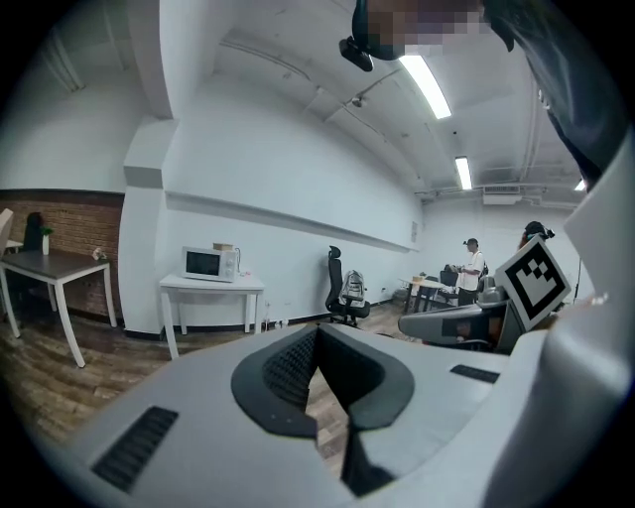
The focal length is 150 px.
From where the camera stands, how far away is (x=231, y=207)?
1481 mm

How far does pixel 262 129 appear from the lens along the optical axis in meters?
1.42

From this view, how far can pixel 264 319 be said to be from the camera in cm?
179.7

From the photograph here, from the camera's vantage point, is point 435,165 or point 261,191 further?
point 435,165

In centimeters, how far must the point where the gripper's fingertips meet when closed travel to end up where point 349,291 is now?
192.0

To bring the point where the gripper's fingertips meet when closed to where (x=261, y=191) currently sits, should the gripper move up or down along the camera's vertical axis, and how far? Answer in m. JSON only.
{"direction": "up", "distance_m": 0.709}

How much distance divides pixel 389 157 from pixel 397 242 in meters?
1.86

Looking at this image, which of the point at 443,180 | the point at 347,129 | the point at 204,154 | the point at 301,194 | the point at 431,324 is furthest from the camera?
the point at 443,180

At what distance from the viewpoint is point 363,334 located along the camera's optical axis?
0.08 meters

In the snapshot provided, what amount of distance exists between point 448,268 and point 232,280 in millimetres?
4679

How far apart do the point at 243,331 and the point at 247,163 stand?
6.454ft

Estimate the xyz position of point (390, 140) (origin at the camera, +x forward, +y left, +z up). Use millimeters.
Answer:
(2116, -1328, 1967)

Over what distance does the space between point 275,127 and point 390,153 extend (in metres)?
2.19

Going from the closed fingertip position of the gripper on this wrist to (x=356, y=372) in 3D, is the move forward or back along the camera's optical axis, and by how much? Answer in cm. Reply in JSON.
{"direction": "back", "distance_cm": 4.4}

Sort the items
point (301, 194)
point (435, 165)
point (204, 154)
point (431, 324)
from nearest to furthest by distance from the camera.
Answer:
point (431, 324) → point (204, 154) → point (301, 194) → point (435, 165)

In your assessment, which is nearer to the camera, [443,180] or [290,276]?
[290,276]

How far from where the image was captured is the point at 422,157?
2.45 m

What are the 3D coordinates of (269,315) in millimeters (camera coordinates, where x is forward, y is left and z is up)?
(1831, 598, -831)

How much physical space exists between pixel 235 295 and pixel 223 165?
4.691 ft

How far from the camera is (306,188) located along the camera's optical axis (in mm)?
1819

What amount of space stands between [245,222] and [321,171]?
1.23 m

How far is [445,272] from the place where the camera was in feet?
10.49

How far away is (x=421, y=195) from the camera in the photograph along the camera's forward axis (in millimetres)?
3768

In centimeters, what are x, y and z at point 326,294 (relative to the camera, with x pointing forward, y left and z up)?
(233.1, -18.9, -67.9)

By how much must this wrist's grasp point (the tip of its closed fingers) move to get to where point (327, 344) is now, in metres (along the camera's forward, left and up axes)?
(-0.020, -0.001, -0.008)

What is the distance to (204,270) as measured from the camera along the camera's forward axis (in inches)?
40.01

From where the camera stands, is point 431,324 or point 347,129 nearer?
point 431,324
